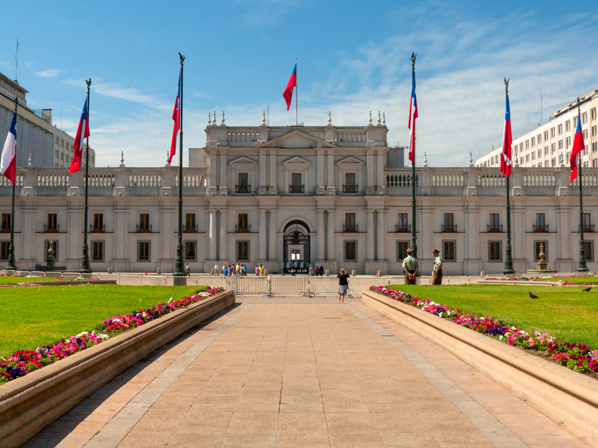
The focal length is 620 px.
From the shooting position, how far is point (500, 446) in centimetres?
683

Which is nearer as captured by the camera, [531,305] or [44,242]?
[531,305]

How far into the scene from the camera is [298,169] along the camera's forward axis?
57662mm

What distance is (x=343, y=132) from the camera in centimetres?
5784

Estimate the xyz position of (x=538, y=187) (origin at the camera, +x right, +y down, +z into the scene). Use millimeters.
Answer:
(22009, -3360, 57204)

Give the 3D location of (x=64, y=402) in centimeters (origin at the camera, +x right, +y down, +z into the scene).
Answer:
(-298, 226, 806)

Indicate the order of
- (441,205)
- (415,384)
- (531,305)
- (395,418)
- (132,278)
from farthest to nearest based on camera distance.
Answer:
(441,205) → (132,278) → (531,305) → (415,384) → (395,418)

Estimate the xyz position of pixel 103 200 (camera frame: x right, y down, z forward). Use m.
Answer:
(-18.04, -2.18, 57.43)

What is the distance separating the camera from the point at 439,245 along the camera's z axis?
5682 cm

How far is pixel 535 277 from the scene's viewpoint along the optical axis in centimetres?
4121

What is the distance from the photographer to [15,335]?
1107 cm

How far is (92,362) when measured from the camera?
9155 mm

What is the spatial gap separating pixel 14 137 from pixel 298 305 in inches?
909

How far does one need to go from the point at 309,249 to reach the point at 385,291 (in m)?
33.1

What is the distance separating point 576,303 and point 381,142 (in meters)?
40.6

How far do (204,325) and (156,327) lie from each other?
16.7 ft

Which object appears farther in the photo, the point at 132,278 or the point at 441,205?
the point at 441,205

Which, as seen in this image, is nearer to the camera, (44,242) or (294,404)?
(294,404)

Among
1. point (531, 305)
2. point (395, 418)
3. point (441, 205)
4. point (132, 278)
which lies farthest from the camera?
point (441, 205)

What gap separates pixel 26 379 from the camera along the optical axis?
732cm

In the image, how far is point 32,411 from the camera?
7.09 meters

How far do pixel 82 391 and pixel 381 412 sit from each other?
4121mm

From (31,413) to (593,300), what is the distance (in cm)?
1678
